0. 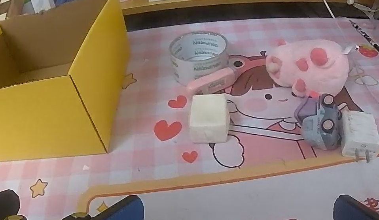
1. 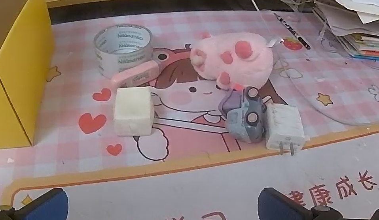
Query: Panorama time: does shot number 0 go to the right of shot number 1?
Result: no
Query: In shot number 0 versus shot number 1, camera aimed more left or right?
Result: left
